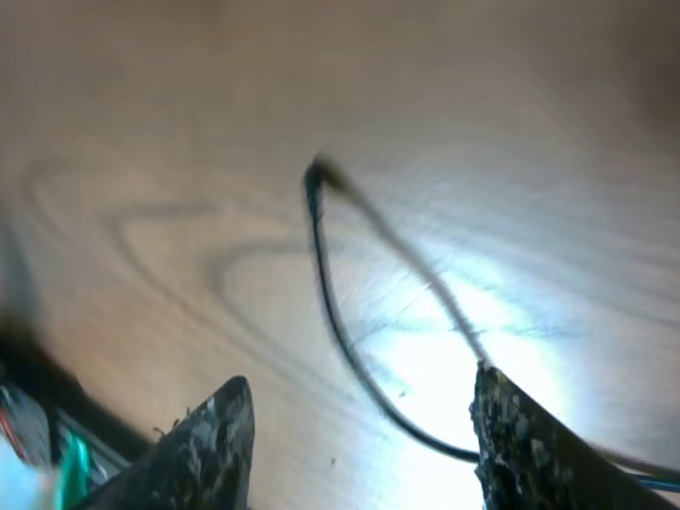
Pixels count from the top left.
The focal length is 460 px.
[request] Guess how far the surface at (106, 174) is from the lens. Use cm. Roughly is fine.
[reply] 31
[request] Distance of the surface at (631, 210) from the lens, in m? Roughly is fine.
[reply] 0.16
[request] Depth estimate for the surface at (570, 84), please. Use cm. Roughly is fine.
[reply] 16
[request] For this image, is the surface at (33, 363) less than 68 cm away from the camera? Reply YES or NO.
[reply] YES
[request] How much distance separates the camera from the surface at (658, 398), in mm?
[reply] 166
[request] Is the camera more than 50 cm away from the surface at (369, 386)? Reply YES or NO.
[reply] NO
